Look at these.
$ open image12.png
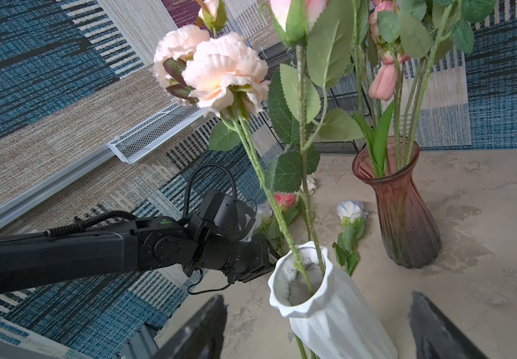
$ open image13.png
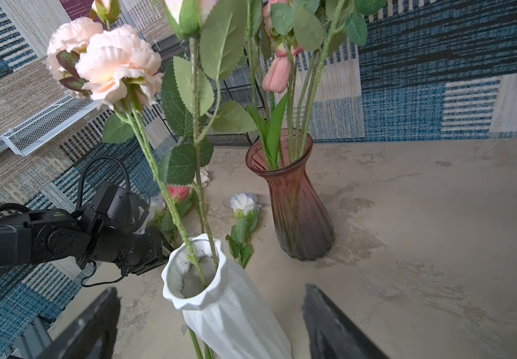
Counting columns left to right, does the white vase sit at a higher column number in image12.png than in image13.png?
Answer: Yes
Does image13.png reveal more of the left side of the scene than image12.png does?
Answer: No
